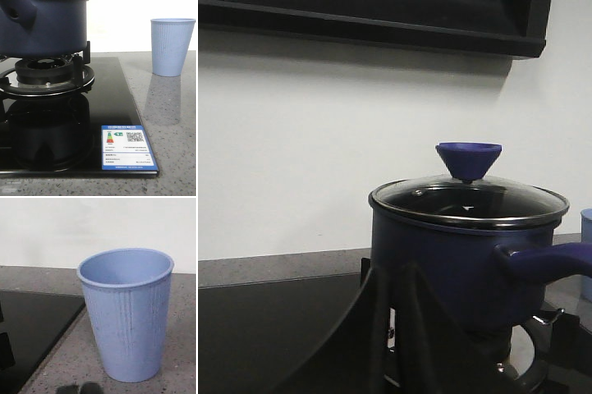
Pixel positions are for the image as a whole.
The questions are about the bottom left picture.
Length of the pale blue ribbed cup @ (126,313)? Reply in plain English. Lengthwise, the pale blue ribbed cup @ (126,313) comes in at around 12.3 cm.
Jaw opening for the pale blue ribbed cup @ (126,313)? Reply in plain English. The width of the pale blue ribbed cup @ (126,313) is 6.8 cm.
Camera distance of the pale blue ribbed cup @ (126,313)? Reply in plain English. The depth of the pale blue ribbed cup @ (126,313) is 29.8 cm.
